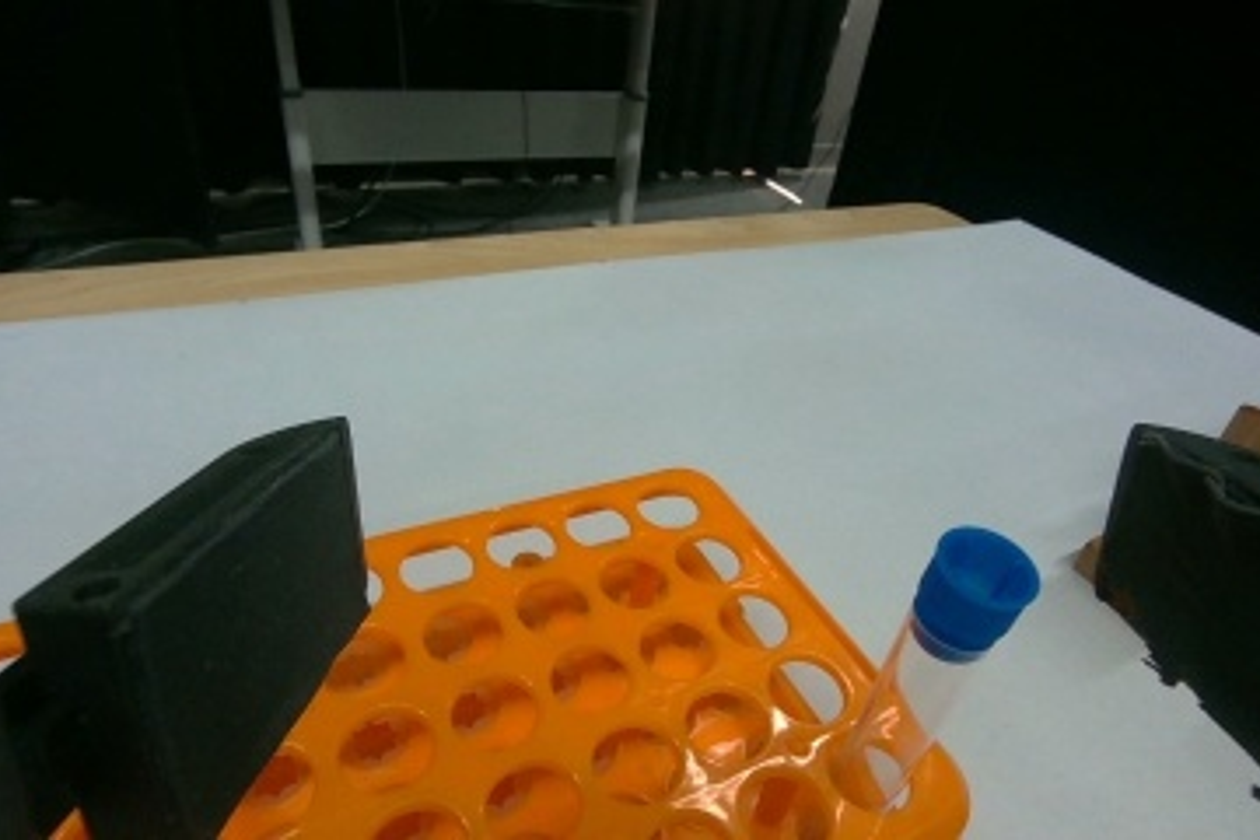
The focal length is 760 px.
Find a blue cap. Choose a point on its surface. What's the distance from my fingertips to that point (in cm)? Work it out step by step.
Where the fingertips would meet: at (723, 471), depth: about 11.4 cm
Blue cap: at (981, 582), depth: about 12.1 cm
Ahead = object depth - fingertip depth = 12.1 - 11.4 = 0.7 cm
Right of the fingertips: about 4.2 cm
Down from the fingertips: about 1.8 cm
Total distance = sqrt(ahead^2 + right^2 + down^2) = sqrt(0.7^2 + 4.2^2 + 1.8^2) = 4.6 cm
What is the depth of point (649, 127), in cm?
233.8
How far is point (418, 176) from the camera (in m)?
2.150
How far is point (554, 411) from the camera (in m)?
0.337
